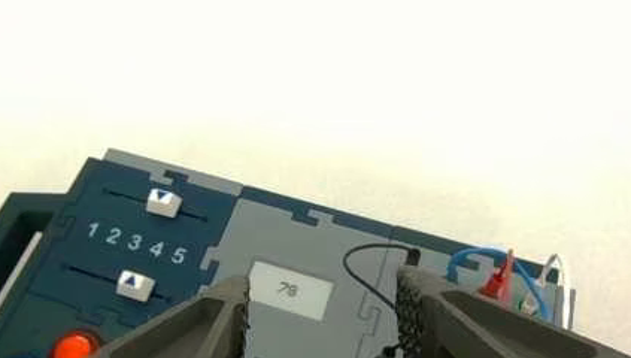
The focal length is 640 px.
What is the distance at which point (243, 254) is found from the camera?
380mm

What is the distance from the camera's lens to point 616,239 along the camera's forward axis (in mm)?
475

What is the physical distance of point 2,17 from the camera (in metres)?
0.619

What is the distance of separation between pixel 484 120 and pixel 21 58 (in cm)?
42.7

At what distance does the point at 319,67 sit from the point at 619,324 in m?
0.314

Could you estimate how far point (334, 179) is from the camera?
1.670 ft

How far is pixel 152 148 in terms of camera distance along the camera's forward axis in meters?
0.529

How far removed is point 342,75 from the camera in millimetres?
566

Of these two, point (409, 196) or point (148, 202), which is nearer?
point (148, 202)

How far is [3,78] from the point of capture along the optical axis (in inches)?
22.68

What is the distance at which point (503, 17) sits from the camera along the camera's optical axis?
1.963 feet

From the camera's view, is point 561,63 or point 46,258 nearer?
point 46,258

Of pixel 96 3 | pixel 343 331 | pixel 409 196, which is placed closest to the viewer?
pixel 343 331

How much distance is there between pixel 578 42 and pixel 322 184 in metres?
0.272

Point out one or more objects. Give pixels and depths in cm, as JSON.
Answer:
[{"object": "box", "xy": [278, 243], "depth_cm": 38.4}]

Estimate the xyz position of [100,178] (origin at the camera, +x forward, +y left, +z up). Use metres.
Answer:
(0.409, 0.141, 0.001)

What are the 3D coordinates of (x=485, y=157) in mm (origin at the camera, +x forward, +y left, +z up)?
(516, -135, 17)

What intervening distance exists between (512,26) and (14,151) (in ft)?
1.503
